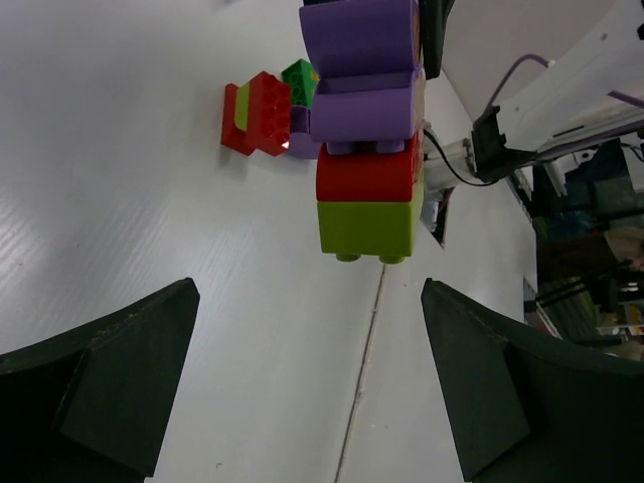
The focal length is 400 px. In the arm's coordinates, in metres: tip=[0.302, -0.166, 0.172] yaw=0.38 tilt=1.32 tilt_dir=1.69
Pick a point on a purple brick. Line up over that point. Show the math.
Purple brick: at (354, 37)
Going straight down, the gripper lands at: (135, 332)
Offset right in the picture ≈ -0.033 m (as if seen from straight overhead; perspective puts the point's pixel right of the landing spot)
Offset up in the picture ≈ 0.058 m
Picture right, in the arm's axes = (cos(yaw), sin(yaw)) = (cos(0.38), sin(0.38)) = (0.929, 0.371)
Picture up, in the arm's axes = (-sin(yaw), cos(yaw)) = (-0.371, 0.929)
Move = offset right · picture right + offset up · picture up = -0.033 · (0.929, 0.371) + 0.058 · (-0.371, 0.929) = (-0.052, 0.042) m
Goal = tip + move = (0.302, -0.166) + (-0.052, 0.042) = (0.250, -0.124) m
Distance to move = √((-0.052)² + 0.042²) = 0.067 m
Lined up already (within 0.02 m)? 0.067 ≥ 0.02, so no
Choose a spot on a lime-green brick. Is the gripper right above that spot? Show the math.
Lime-green brick: at (376, 228)
Going straight down, the gripper lands at: (135, 332)
Offset right in the picture ≈ -0.003 m
Offset up in the picture ≈ 0.013 m
Picture right, in the arm's axes = (cos(yaw), sin(yaw)) = (cos(0.38), sin(0.38)) = (0.929, 0.371)
Picture up, in the arm's axes = (-sin(yaw), cos(yaw)) = (-0.371, 0.929)
Move = offset right · picture right + offset up · picture up = -0.003 · (0.929, 0.371) + 0.013 · (-0.371, 0.929) = (-0.008, 0.011) m
Goal = tip + move = (0.302, -0.166) + (-0.008, 0.011) = (0.294, -0.155) m
Distance to move = √((-0.008)² + 0.011²) = 0.014 m
Lined up (within 0.02 m)? 0.014 < 0.02, so yes
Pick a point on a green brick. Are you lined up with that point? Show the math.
Green brick: at (243, 100)
Going straight down, the gripper lands at: (135, 332)
Offset right in the picture ≈ 0.050 m
Offset up in the picture ≈ 0.200 m
Picture right, in the arm's axes = (cos(yaw), sin(yaw)) = (cos(0.38), sin(0.38)) = (0.929, 0.371)
Picture up, in the arm's axes = (-sin(yaw), cos(yaw)) = (-0.371, 0.929)
Move = offset right · picture right + offset up · picture up = 0.050 · (0.929, 0.371) + 0.200 · (-0.371, 0.929) = (-0.028, 0.204) m
Goal = tip + move = (0.302, -0.166) + (-0.028, 0.204) = (0.274, 0.038) m
Distance to move = √((-0.028)² + 0.204²) = 0.206 m
Lined up (within 0.02 m)? 0.206 ≥ 0.02, so no
